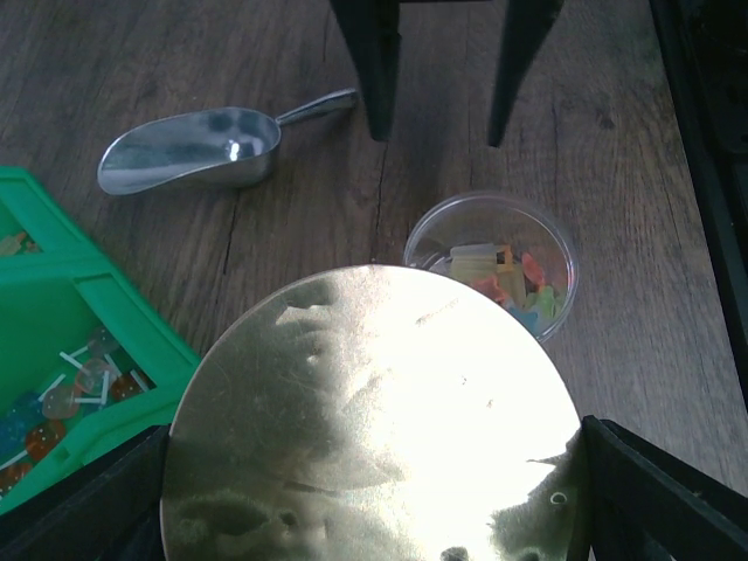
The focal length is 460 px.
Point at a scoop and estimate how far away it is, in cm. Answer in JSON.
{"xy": [224, 146], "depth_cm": 31.6}
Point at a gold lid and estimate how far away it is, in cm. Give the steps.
Pixel: (375, 415)
Endpoints: (177, 413), (575, 413)
Size in pixels = 575 - 177 = 398 px
Real size ≈ 7.7 cm
Distance from the camera = focal length × real size / size in pixels = 460 × 7.7 / 398 = 8.9 cm
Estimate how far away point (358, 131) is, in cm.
33.6
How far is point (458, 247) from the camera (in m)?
0.288
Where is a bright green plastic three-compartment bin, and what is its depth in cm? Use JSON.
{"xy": [63, 291], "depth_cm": 26.5}
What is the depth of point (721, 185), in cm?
27.8
